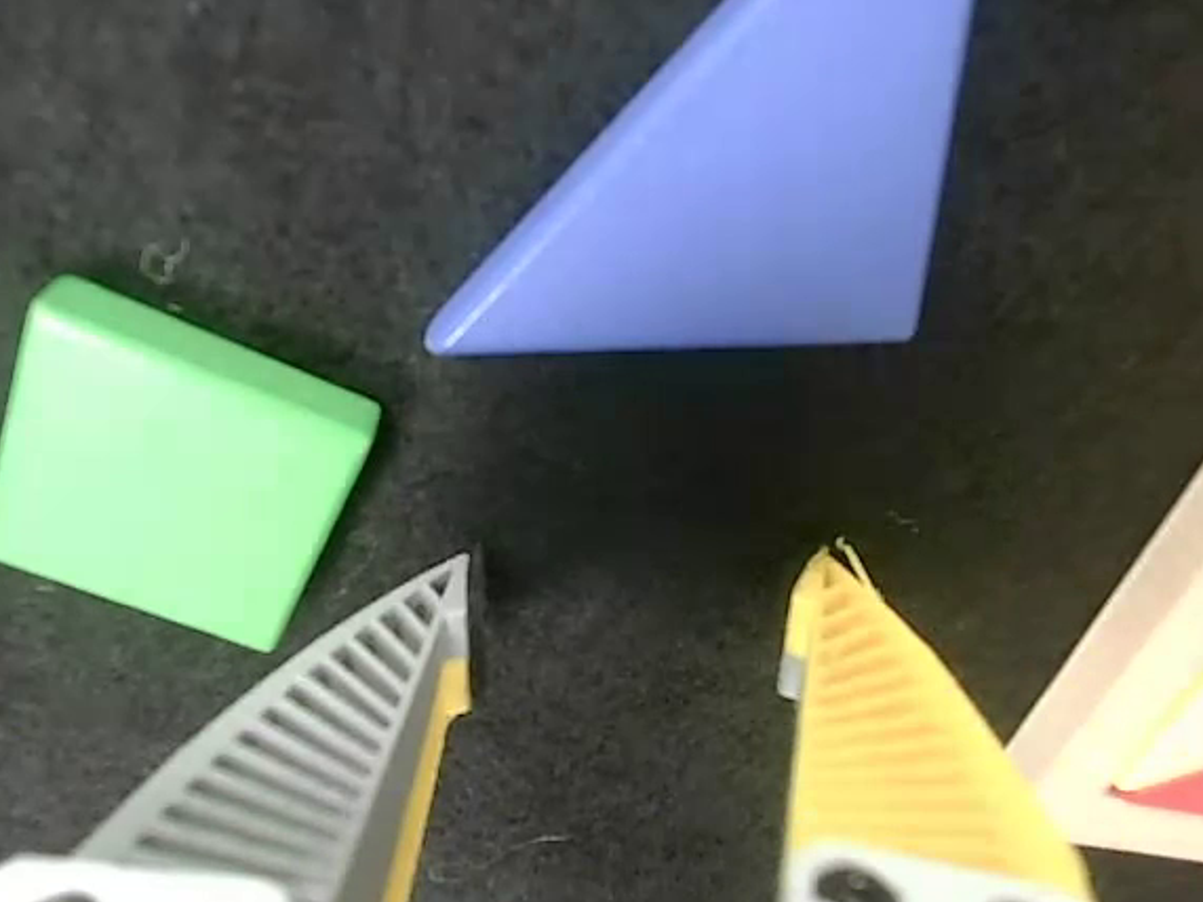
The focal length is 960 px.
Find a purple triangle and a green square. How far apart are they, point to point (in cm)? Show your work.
Purple triangle: at (759, 178), depth ≈ 8.5 cm
Green square: at (169, 456), depth ≈ 10.2 cm
Gap in the image plane ≈ 6.4 cm
Depth gap = 10.2 - 8.5 = 1.7 cm
Straight-line distance = √(gap in the image plane² + depth gap²) = √(6.4² + 1.7²) = 6.6 cm
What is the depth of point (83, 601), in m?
0.12
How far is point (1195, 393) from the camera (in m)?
0.10
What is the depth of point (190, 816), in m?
0.08
